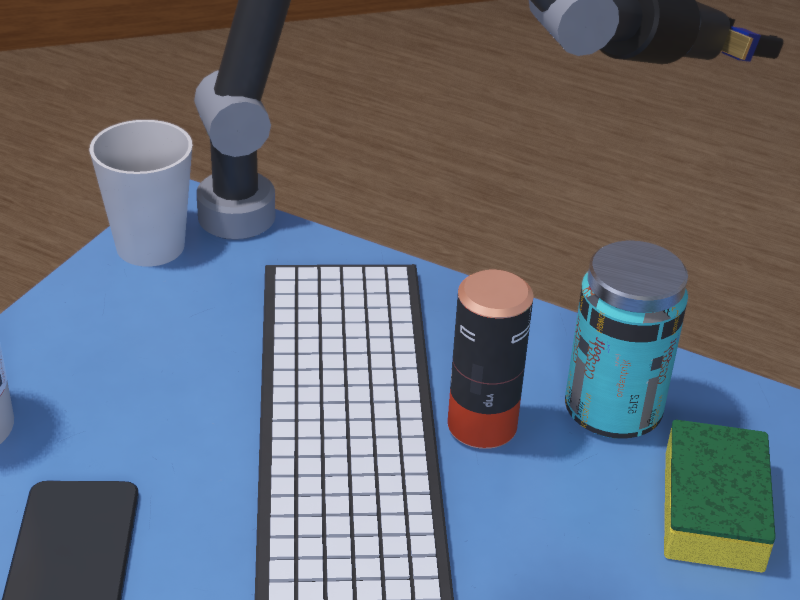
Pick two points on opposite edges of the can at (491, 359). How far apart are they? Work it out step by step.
Physical size ~ 5.1 cm
Opposite edges: (453, 356), (524, 362)
Size in pixels = sqrt((524 - 453)**2 + (362 - 356)**2) = 71 px
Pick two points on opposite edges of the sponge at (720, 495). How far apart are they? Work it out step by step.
Physical size ~ 7.3 cm
Opposite edges: (665, 495), (772, 496)
Size in pixels = sqrt((772 - 665)**2 + (496 - 495)**2) = 107 px
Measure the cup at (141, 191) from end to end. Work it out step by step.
Physical size ~ 12.4 cm
Opposite edges: (141, 120), (141, 265)
Size in pixels = 265 - 120 = 145 px
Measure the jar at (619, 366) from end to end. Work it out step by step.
Physical size ~ 15.0 cm
Opposite edges: (605, 436), (644, 242)
Size in pixels = sqrt((644 - 605)**2 + (436 - 242)**2) = 198 px
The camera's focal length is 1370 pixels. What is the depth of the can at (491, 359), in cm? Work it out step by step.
Distance from the camera = focal length * physical size / size in pixels = 1370 * 5.1 / 71 = 98.4 cm
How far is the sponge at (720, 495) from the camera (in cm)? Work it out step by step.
Distance from the camera = focal length * physical size / size in pixels = 1370 * 7.3 / 107 = 93.5 cm
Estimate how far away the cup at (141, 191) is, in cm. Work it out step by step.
Distance from the camera = focal length * physical size / size in pixels = 1370 * 12.4 / 145 = 117.2 cm
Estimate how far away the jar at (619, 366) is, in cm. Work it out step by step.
Distance from the camera = focal length * physical size / size in pixels = 1370 * 15.0 / 198 = 103.8 cm
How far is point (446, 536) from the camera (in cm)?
93.9
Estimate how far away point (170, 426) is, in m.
1.031
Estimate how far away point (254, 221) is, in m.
1.210
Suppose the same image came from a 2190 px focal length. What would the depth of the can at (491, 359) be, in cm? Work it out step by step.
Distance from the camera = focal length * physical size / size in pixels = 2190 * 5.1 / 71 = 157.3 cm
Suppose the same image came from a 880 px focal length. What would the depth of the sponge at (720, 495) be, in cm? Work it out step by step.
Distance from the camera = focal length * physical size / size in pixels = 880 * 7.3 / 107 = 60.0 cm
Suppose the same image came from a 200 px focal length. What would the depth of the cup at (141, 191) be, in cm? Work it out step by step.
Distance from the camera = focal length * physical size / size in pixels = 200 * 12.4 / 145 = 17.1 cm
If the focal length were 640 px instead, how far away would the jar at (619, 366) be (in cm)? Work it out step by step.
Distance from the camera = focal length * physical size / size in pixels = 640 * 15.0 / 198 = 48.5 cm
